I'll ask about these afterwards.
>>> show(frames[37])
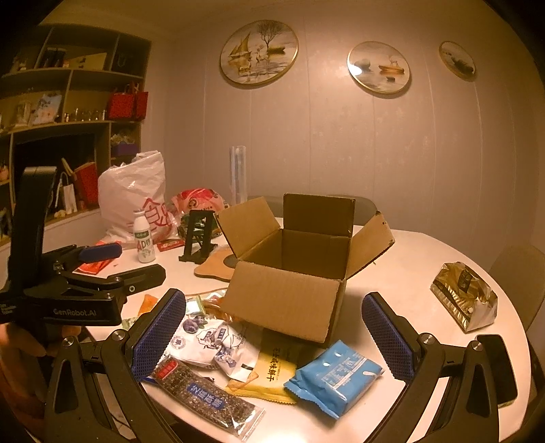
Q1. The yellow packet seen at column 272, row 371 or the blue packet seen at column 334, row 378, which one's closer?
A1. Looks like the blue packet.

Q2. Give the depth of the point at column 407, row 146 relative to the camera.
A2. Roughly 95.6 cm.

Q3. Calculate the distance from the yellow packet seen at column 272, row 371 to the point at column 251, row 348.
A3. Just about 4.0 cm.

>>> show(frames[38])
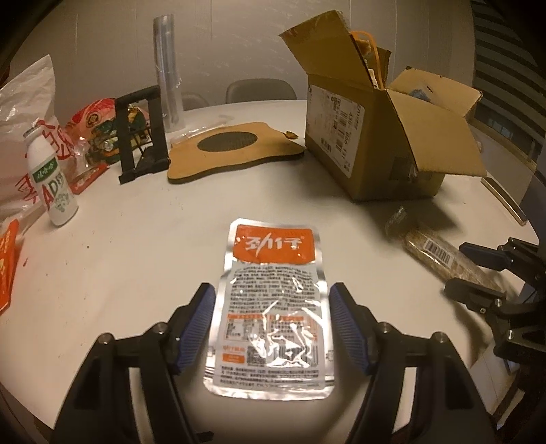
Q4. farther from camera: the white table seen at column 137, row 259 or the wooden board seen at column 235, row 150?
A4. The wooden board is farther.

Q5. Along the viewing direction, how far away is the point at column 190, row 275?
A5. Approximately 13.5 cm.

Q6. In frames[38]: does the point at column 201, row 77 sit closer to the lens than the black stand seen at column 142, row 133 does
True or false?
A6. False

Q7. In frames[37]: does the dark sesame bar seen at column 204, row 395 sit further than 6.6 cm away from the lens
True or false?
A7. True

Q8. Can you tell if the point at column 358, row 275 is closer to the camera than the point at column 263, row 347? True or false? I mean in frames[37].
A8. False

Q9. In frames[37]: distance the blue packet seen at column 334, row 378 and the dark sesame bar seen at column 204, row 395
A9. About 13.5 cm, straight-line.

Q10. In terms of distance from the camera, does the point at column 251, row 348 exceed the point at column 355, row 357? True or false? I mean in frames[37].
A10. True

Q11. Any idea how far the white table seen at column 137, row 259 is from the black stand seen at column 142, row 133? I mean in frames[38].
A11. 22.4 cm or so.

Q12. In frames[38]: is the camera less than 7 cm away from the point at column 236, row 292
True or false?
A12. False

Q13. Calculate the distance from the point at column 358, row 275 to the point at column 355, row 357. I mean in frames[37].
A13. Around 27.7 cm, point to point.

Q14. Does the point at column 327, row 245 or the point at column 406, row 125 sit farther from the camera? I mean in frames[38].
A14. The point at column 327, row 245 is further.

